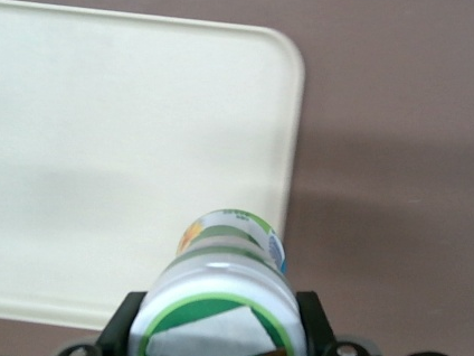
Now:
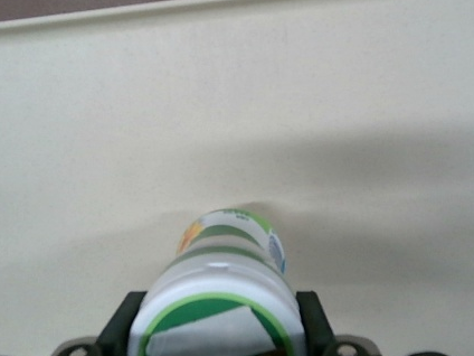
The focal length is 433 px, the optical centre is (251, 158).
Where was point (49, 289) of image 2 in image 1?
out of view
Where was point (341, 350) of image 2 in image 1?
on the gripper
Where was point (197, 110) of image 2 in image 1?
[44, 76]
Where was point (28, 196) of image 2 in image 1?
out of view
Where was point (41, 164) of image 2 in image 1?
out of view
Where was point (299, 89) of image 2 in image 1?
[113, 77]
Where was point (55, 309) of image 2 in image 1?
out of view
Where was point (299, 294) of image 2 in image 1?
on the gripper
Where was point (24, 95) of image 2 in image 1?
out of view
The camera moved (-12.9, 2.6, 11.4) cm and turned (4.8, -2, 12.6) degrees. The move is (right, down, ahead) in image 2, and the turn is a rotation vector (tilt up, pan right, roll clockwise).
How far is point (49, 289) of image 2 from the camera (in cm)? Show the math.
Match in image 1: out of view, so can't triangulate
Estimated depth ~ 25.0 cm
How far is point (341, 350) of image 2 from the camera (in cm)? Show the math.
Match in image 1: it moves with the camera, so can't triangulate
Estimated depth ~ 10.4 cm
